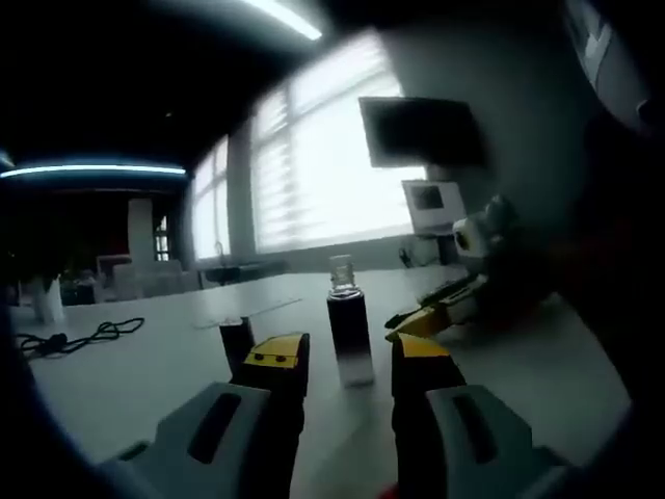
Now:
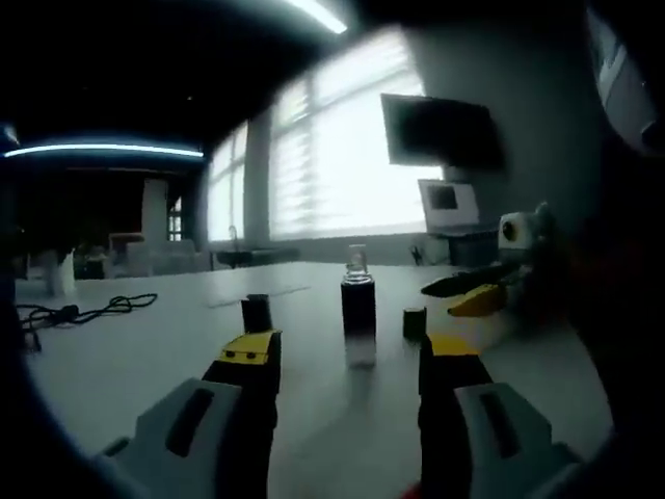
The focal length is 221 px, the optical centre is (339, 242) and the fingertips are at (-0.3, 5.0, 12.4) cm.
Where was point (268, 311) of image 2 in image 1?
[251, 333]
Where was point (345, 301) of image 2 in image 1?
[332, 318]
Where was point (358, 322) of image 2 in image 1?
[350, 340]
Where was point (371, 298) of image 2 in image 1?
[361, 313]
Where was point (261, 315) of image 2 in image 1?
[246, 339]
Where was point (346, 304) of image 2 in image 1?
[334, 321]
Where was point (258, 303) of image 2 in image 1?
[237, 327]
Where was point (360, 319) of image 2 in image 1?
[350, 337]
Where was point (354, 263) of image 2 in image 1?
[340, 276]
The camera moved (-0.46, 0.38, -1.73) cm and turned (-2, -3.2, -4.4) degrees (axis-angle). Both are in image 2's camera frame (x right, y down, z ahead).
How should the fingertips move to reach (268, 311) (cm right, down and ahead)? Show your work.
Match in image 1: (251, 333)
Lens distortion: too large to triangulate
Estimated depth: about 18.4 cm
Right of the camera: about -6.4 cm
Down from the camera: about 6.2 cm
From the fingertips = (right, down, depth) - fingertips = (-6.4, 6.2, 18.4) - (-0.3, 5.0, 12.4) = (-6.1, 1.2, 6.0) cm
If I closed now, would that point be between the fingertips? no
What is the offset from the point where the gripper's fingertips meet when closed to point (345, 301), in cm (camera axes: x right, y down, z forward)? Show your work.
Match in image 1: (332, 318)
Lens distortion: small
Without the rotation = (332, 318) rotated by (2, 3.2, 4.4) degrees = (339, 309)
Parallax in y = 309 - 301 = 8 px, too small to triangulate
Estimated depth: about 19.2 cm
Right of the camera: about 0.5 cm
Down from the camera: about 5.3 cm
From the fingertips = (right, down, depth) - fingertips = (0.5, 5.3, 19.2) - (-0.3, 5.0, 12.4) = (0.8, 0.3, 6.8) cm
If I closed now, would that point be between the fingertips? no
